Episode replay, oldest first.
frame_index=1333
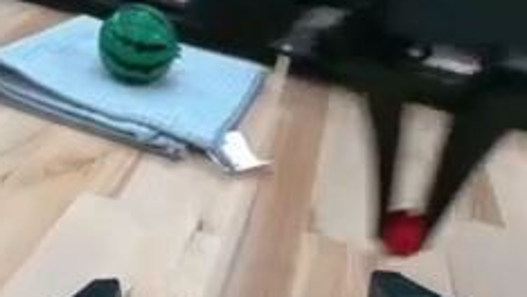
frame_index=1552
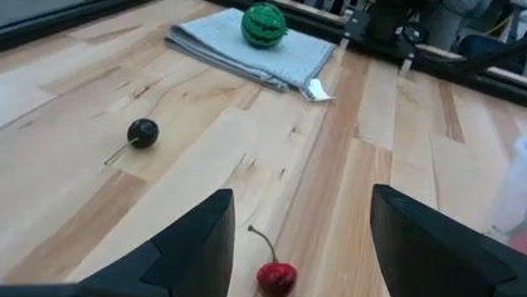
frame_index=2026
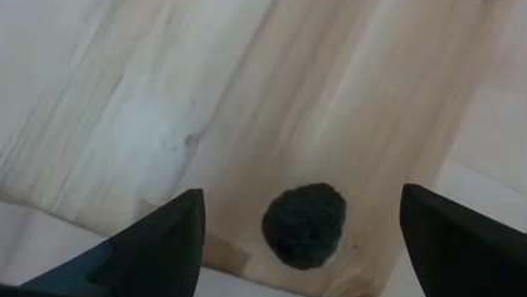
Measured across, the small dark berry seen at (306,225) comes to 1.0 inches.
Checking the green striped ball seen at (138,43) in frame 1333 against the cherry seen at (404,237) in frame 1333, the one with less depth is the cherry.
